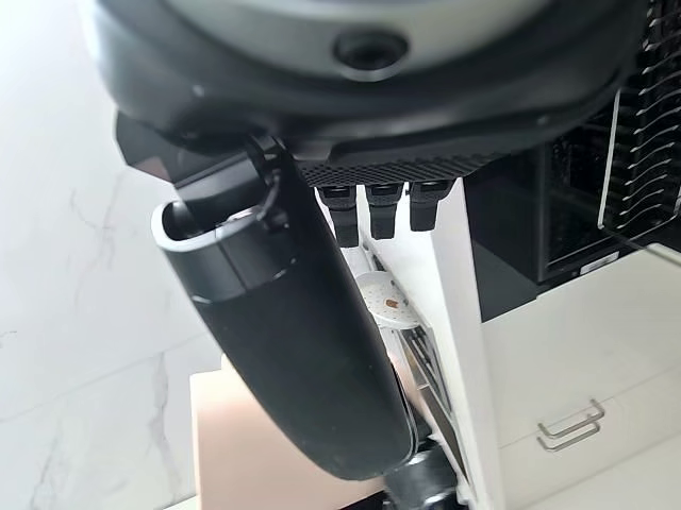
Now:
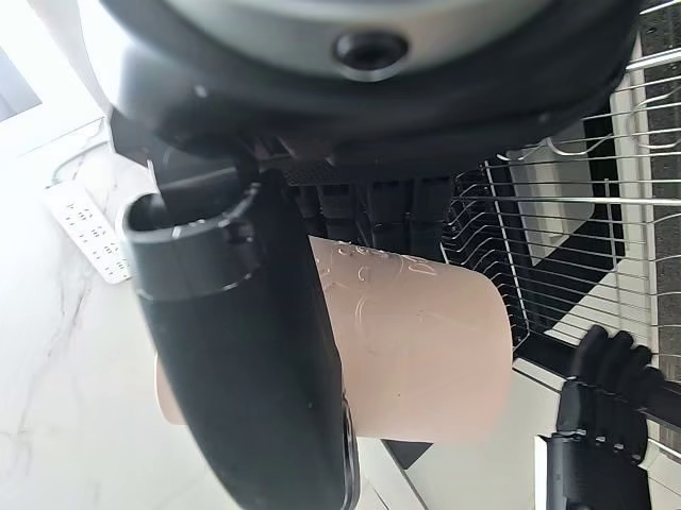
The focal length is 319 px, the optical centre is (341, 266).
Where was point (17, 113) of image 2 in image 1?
out of view
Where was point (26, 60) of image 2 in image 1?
out of view
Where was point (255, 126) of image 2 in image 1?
on the gripper
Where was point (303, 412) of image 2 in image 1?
on the gripper
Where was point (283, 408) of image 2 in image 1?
moved
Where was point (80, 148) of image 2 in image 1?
out of view
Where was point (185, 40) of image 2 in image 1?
on the gripper
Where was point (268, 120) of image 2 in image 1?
on the gripper
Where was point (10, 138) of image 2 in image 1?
out of view
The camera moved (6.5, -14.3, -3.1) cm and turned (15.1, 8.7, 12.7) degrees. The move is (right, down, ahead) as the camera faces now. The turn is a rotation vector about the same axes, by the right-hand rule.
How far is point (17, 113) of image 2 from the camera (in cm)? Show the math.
In image 1: out of view, so can't triangulate
Estimated depth ~ 59.1 cm
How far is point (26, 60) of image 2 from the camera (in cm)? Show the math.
In image 1: out of view, so can't triangulate
Estimated depth ~ 57.9 cm
